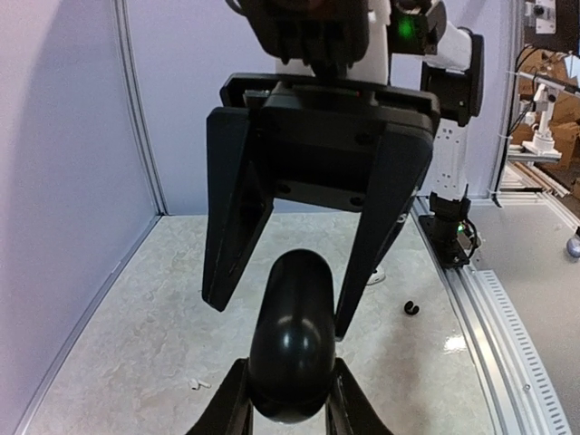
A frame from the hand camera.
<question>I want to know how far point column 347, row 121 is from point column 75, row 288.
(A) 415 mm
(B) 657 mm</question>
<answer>B</answer>
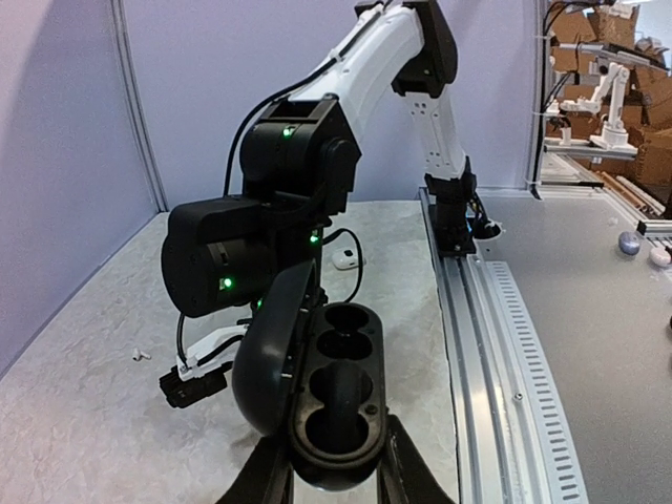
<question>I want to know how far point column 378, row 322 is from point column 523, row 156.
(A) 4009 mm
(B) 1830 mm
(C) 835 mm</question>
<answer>C</answer>
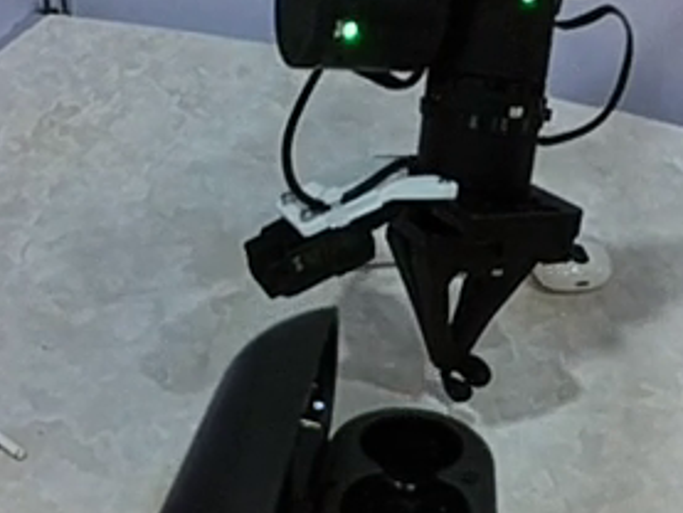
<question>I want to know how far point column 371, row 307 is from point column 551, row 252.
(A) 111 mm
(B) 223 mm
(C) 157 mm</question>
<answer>C</answer>
